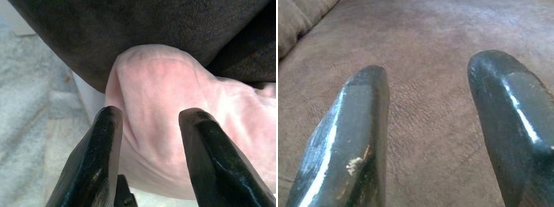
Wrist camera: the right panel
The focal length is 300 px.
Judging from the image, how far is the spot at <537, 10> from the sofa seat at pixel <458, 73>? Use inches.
9.1 inches
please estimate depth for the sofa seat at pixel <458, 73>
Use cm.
30.2 centimetres
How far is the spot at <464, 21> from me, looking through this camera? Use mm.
386 millimetres
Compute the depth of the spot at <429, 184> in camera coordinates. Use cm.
25.0 centimetres
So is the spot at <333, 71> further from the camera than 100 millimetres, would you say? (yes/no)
Yes
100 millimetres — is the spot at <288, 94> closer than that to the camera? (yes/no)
No
